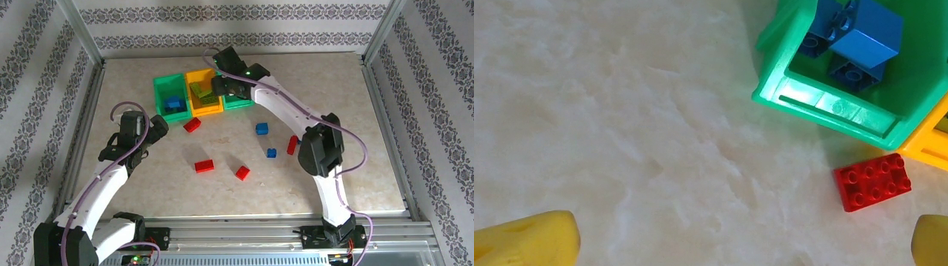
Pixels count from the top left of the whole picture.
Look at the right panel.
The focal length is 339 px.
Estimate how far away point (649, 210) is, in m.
0.209
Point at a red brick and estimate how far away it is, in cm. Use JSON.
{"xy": [872, 181], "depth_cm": 25.2}
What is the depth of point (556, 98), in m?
0.208
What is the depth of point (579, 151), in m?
0.204
